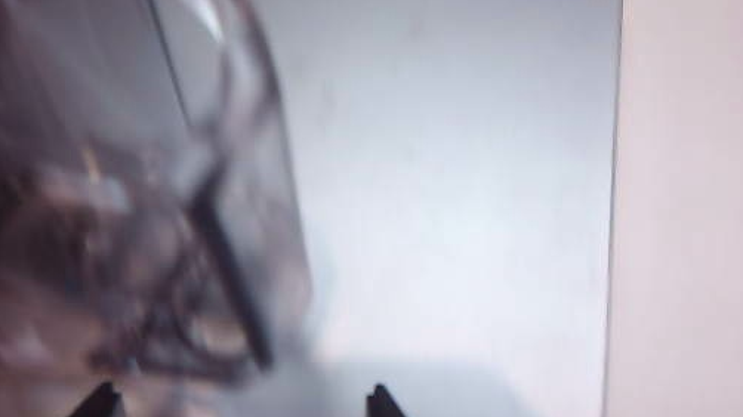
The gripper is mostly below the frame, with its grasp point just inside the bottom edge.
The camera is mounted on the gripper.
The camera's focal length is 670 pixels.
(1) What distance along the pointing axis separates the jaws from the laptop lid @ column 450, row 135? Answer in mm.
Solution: 83 mm
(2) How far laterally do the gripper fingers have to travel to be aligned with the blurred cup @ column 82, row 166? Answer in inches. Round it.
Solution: 2 in left
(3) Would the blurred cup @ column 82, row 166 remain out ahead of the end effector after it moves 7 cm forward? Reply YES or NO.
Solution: YES
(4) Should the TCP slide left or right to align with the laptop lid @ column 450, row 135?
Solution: Right
